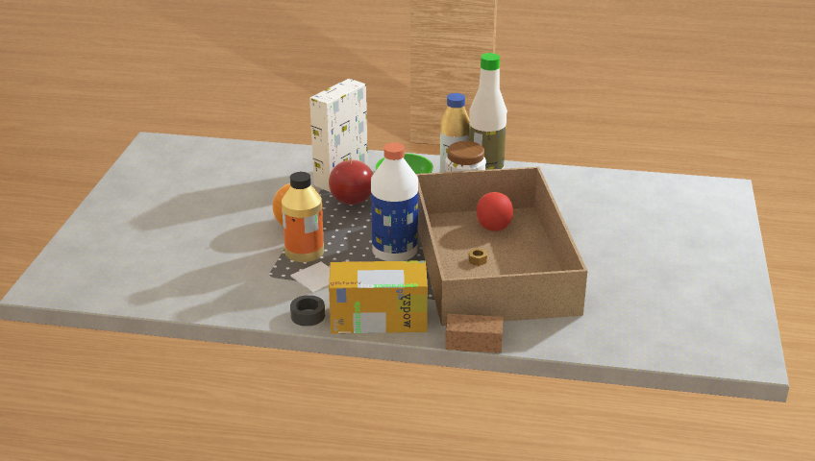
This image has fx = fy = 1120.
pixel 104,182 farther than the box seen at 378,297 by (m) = 0.39
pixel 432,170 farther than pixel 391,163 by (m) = 0.31
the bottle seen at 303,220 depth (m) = 1.65
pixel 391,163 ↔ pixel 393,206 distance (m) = 0.06
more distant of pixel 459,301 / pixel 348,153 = pixel 348,153
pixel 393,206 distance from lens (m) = 1.64
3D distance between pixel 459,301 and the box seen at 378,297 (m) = 0.11
